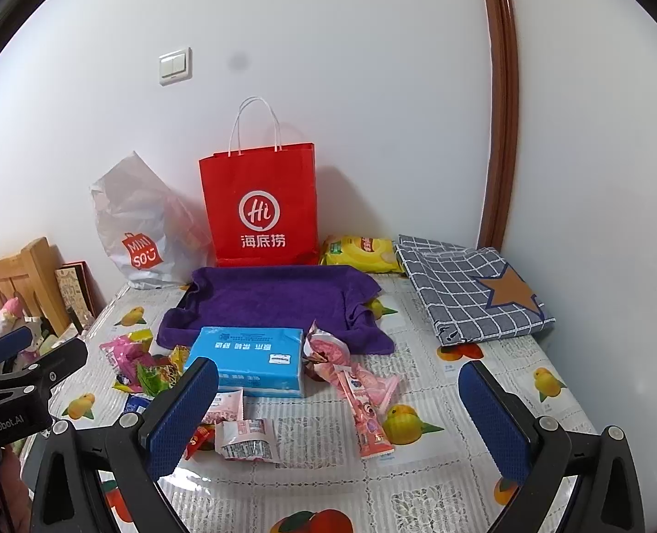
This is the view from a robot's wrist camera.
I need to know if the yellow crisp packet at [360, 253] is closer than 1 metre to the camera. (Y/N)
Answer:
Y
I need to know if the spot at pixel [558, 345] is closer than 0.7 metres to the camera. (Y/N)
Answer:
Y
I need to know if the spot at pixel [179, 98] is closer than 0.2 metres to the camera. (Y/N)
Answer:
N
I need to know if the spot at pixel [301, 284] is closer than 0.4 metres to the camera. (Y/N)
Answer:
N
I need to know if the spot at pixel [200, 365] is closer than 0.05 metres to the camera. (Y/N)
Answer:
N
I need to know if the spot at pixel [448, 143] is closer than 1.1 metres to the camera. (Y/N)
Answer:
Y
